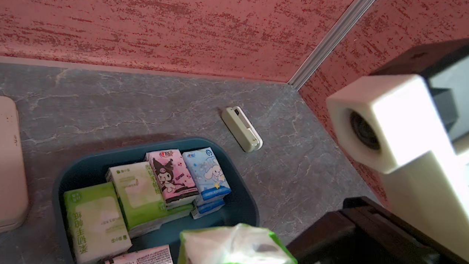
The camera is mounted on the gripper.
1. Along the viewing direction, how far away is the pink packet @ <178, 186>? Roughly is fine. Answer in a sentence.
The pink packet @ <178, 186> has a depth from the camera of 33 cm.
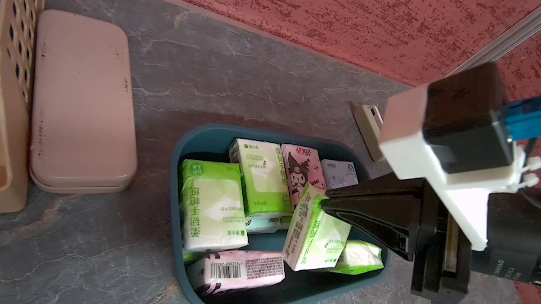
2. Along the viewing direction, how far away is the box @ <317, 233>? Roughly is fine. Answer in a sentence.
The box @ <317, 233> has a depth from the camera of 23 cm.
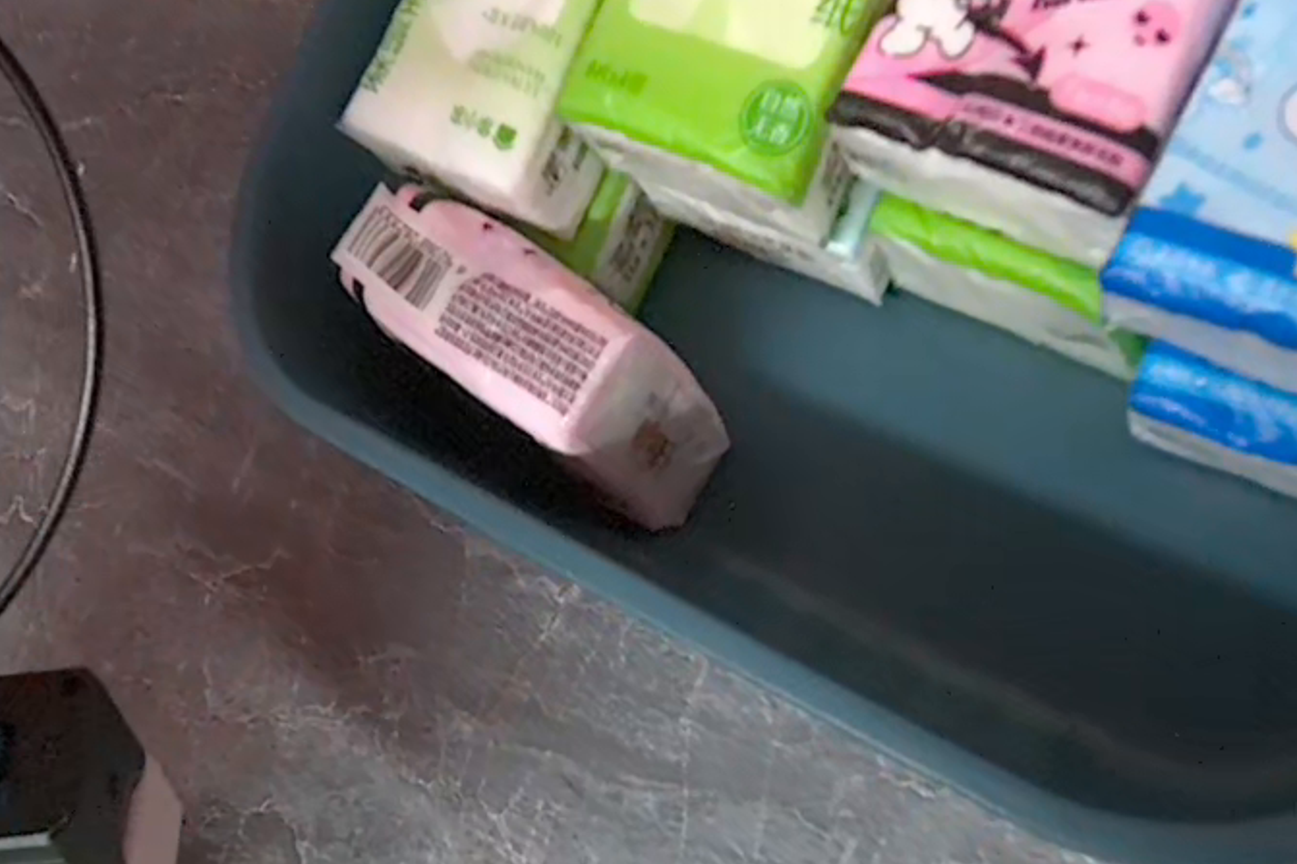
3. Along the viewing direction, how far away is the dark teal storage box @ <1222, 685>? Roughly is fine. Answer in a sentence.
The dark teal storage box @ <1222, 685> has a depth from the camera of 22 cm.
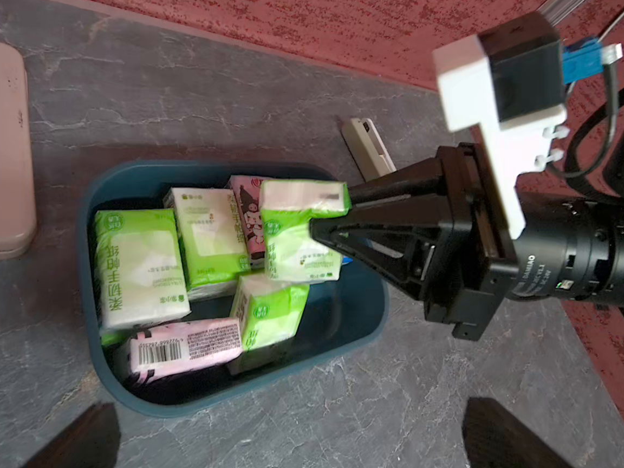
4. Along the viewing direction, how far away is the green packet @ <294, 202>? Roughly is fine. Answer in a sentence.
The green packet @ <294, 202> has a depth from the camera of 22 cm.
